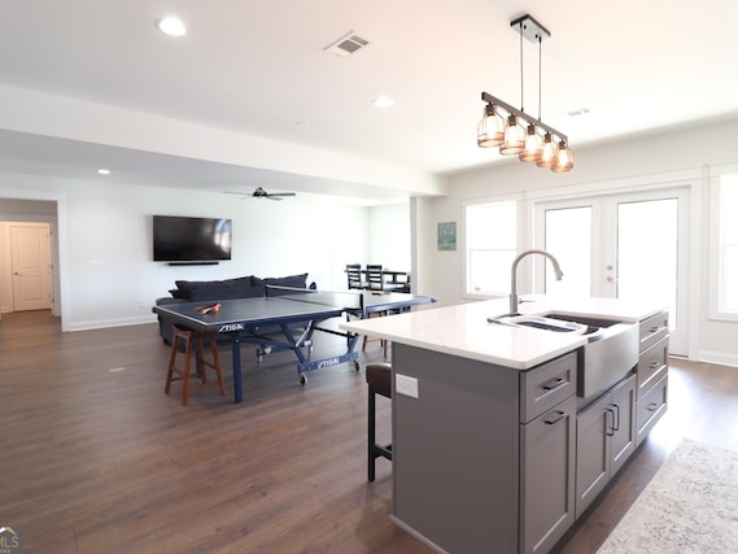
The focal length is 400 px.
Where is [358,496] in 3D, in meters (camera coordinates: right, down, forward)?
(-0.06, 1.15, 2.10)

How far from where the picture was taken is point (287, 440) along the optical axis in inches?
108

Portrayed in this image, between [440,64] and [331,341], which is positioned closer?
[440,64]

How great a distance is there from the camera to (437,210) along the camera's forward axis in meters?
7.16

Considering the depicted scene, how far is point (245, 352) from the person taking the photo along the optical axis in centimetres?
517

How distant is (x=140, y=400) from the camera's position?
3.45 m

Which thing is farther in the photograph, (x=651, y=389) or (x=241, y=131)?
(x=241, y=131)

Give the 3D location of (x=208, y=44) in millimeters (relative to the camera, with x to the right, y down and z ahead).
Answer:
(-1043, -1501, 2565)

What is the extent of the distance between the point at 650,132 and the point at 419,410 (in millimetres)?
4726

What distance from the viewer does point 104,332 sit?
6.47 m

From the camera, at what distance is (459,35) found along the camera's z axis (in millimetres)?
2563

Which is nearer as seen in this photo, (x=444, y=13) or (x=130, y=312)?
(x=444, y=13)

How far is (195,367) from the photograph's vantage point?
176 inches

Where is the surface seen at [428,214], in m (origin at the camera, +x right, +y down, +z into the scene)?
(1.06, -1.11, 7.25)

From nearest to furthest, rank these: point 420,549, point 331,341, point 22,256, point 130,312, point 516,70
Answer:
point 420,549 < point 516,70 < point 331,341 < point 130,312 < point 22,256

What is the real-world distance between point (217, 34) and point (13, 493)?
2.85 m

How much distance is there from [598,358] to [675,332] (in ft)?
13.1

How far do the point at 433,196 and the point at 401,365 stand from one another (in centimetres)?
563

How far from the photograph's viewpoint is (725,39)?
2.72 meters

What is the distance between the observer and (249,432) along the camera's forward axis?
2.85 meters

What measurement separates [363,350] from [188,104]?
3392 millimetres

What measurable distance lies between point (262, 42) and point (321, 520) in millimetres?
2785

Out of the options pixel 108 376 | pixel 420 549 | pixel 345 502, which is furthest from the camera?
pixel 108 376
